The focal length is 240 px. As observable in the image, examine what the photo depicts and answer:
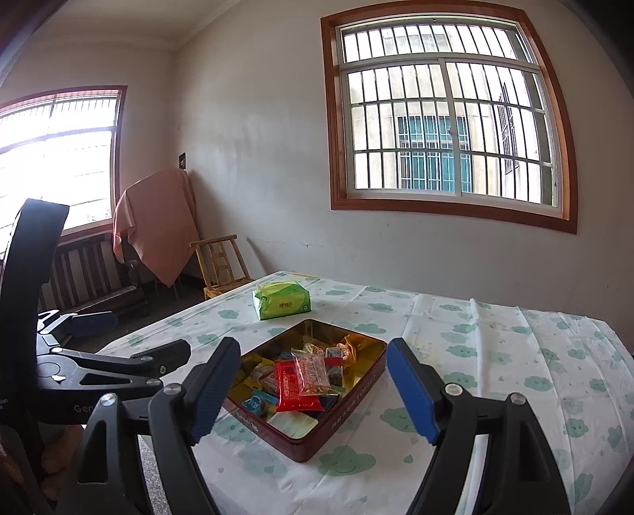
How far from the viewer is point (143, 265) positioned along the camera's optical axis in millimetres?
2023

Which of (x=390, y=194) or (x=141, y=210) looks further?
(x=141, y=210)

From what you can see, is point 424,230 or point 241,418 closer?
point 241,418

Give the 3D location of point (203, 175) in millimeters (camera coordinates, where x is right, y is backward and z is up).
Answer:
(-1074, -2093, 971)

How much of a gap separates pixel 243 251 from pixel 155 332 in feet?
5.16

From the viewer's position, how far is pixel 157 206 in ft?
6.17

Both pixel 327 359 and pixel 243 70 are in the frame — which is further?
pixel 243 70

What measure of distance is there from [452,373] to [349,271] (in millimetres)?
1200

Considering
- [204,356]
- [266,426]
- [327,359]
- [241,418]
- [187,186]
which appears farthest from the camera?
[187,186]

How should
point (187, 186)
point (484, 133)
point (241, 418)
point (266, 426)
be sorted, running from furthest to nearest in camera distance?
point (187, 186) > point (484, 133) > point (241, 418) > point (266, 426)

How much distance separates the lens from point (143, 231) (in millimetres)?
1785

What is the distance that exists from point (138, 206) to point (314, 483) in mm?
2324

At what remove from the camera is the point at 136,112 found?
6.108ft

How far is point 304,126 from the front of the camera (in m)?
1.44

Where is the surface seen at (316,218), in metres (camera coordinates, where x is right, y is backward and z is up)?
(0.026, -1.578, 0.361)

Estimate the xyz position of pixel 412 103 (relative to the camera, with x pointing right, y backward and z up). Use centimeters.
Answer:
(65.0, -120.2, 111.1)

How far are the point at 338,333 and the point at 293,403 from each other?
184 millimetres

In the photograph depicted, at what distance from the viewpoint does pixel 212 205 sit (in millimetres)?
2107

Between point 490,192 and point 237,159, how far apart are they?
1.90m

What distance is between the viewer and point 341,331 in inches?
17.23

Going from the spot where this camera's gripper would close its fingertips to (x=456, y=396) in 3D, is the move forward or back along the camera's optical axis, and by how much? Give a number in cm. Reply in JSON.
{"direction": "back", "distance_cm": 5.7}

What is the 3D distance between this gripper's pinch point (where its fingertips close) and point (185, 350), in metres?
0.10

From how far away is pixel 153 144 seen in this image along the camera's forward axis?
2.20m

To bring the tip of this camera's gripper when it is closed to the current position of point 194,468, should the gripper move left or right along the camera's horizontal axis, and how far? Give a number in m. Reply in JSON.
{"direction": "left", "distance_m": 0.034}

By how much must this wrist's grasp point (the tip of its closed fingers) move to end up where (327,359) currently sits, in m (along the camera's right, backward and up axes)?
(0.022, -0.232, -0.096)

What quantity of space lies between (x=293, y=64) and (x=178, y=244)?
189.7 cm

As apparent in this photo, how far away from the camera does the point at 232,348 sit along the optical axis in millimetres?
109
